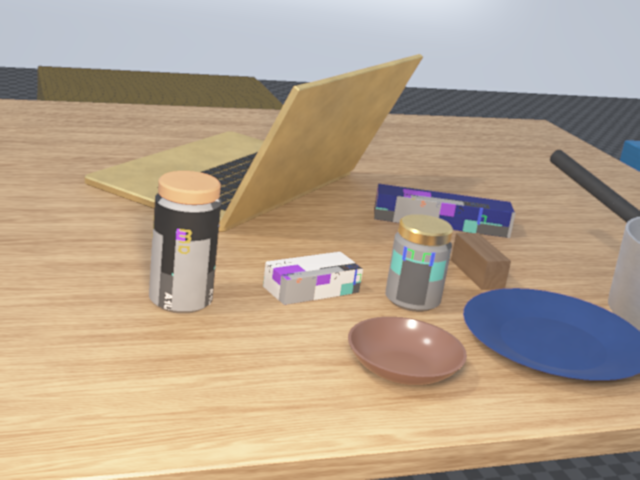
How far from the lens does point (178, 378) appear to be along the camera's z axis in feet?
2.70

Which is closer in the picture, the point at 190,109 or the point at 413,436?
the point at 413,436

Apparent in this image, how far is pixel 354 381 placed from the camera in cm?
85.8

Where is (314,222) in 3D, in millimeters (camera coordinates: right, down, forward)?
(-7, -23, 1217)

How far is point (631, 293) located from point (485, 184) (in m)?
0.46

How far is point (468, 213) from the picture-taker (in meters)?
1.24

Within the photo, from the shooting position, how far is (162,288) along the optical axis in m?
0.92

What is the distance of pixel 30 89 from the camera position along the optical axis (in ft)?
15.90

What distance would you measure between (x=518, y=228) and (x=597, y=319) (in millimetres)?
295

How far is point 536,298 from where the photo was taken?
1047 mm

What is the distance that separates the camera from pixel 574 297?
1.05m

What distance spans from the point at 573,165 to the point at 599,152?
57.1cm

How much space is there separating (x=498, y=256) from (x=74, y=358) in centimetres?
51.1

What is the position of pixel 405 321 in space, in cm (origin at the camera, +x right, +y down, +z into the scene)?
(8.6, 8.2, 93.0)

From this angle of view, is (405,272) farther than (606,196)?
No

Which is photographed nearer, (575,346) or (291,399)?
(291,399)

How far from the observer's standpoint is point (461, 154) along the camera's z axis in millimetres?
1603
